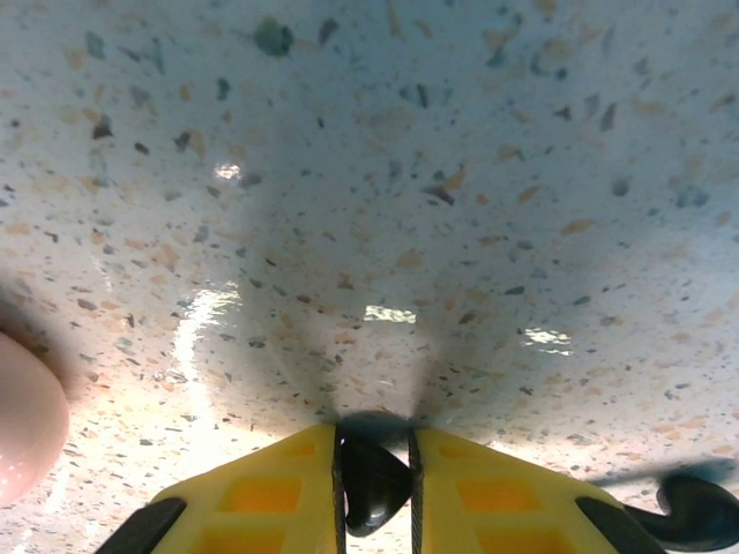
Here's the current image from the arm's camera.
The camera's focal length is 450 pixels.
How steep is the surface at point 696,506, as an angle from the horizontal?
77 degrees
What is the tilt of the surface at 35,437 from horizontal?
68 degrees
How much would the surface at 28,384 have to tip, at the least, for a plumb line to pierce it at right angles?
87 degrees
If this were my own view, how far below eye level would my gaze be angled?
49 degrees
